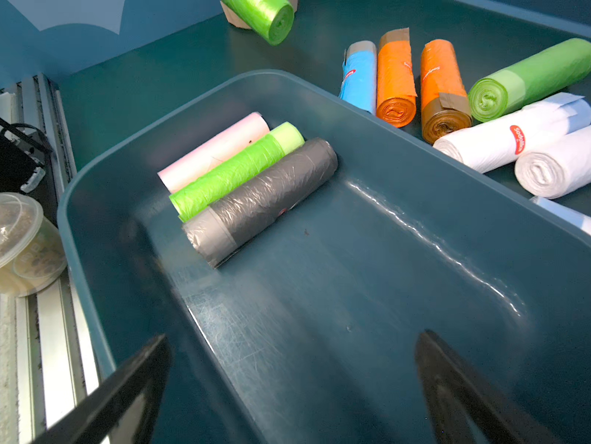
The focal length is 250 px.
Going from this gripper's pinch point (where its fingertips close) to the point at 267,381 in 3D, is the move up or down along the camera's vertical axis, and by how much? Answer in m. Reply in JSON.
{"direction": "down", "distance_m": 0.064}

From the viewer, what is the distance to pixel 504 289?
0.681ft

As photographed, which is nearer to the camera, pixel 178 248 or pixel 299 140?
pixel 178 248

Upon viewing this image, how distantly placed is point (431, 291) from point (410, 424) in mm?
91

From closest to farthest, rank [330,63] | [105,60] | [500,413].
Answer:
[500,413], [330,63], [105,60]

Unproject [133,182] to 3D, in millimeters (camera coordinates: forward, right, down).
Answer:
(243, -166, -38)

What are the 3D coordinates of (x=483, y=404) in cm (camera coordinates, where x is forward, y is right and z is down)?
(7.0, 4.9, 4.4)

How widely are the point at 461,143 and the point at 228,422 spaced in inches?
11.71

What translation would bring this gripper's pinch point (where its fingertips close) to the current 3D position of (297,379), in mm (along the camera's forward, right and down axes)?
(93, 2, 61)

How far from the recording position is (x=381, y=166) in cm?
23.5

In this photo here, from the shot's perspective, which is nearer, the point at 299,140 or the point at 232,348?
the point at 232,348

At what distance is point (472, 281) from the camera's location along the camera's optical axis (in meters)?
0.22

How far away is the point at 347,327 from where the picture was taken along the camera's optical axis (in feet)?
0.68

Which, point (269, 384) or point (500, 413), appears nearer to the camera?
point (500, 413)

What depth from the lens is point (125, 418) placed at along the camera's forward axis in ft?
0.26

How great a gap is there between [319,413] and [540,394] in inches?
5.46

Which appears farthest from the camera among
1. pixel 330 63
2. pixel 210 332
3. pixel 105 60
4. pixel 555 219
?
pixel 105 60

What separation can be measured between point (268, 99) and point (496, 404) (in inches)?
11.62

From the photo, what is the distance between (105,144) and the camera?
339 millimetres

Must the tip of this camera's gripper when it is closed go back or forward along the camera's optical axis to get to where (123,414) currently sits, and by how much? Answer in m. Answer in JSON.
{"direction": "back", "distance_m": 0.020}

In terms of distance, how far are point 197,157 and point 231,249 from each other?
107 mm

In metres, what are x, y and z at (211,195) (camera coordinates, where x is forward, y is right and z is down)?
(0.235, -0.082, -0.025)

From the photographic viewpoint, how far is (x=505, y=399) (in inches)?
2.72

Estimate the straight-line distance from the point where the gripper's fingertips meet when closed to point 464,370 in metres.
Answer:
0.05

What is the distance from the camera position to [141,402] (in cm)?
8.3

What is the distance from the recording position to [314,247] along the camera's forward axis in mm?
240

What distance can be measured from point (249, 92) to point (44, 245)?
0.811ft
